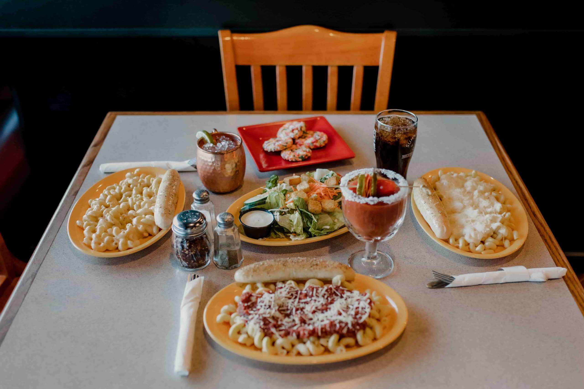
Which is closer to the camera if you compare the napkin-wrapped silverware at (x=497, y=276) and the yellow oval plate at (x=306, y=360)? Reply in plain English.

The yellow oval plate is nearer the lens.

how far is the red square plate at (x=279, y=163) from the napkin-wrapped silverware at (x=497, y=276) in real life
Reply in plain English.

About 52.3cm, straight-line.

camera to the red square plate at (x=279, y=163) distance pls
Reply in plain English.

I'd say 126.8cm.

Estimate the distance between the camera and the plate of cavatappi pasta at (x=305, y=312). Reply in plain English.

The plate of cavatappi pasta at (x=305, y=312) sits about 81.7cm away.

